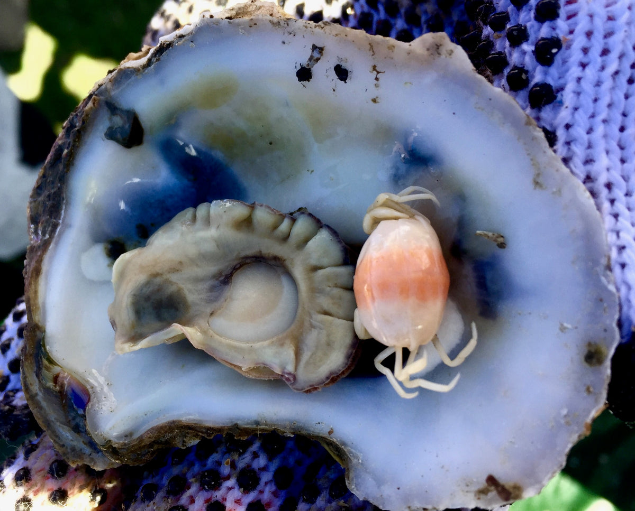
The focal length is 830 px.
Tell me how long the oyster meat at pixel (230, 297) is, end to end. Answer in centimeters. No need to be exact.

3

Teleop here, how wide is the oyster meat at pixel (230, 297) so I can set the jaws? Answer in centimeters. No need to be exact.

2

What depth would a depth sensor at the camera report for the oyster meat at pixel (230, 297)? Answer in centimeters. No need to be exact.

12

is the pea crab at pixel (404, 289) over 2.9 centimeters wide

no

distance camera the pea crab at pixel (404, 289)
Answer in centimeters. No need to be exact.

10

